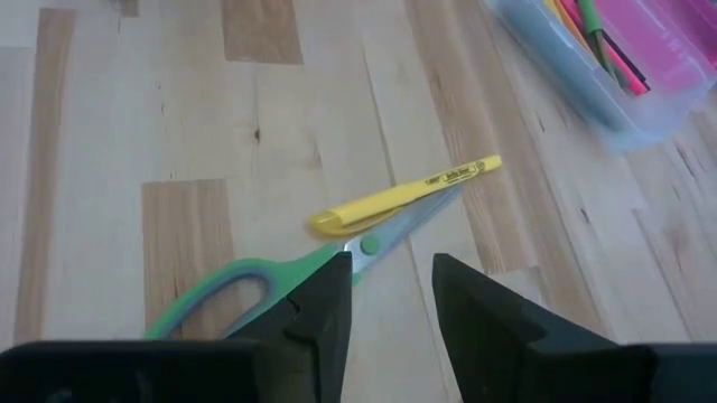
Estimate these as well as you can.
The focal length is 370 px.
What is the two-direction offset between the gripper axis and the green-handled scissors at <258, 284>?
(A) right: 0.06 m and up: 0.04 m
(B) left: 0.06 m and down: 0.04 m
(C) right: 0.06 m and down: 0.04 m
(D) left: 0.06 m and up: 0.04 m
B
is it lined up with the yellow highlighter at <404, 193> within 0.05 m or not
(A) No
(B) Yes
B
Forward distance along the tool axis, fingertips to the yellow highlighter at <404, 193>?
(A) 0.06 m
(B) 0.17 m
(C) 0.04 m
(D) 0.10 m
D
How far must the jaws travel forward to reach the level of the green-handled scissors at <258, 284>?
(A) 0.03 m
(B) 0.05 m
B
